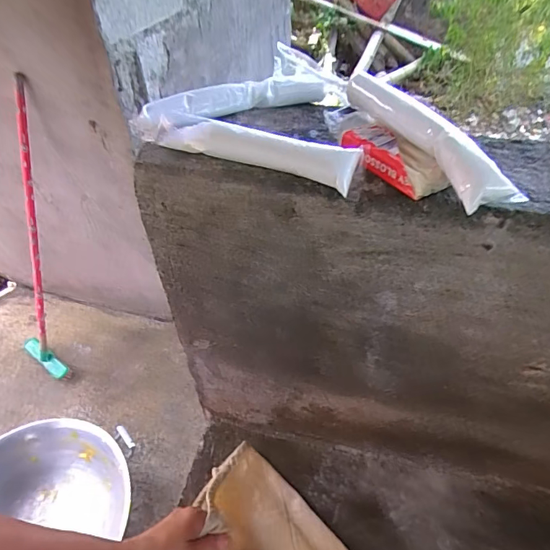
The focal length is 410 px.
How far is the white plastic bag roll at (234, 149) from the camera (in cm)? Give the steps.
Opposite edges: (140, 114), (353, 174)
True span ≈ 15.2 cm
Apparent span = sqrt((353 - 140)^2 + (174 - 114)^2) = 221 px
Depth = focal length * true span / apparent span = 410 * 15.2 / 221 = 28.2 cm
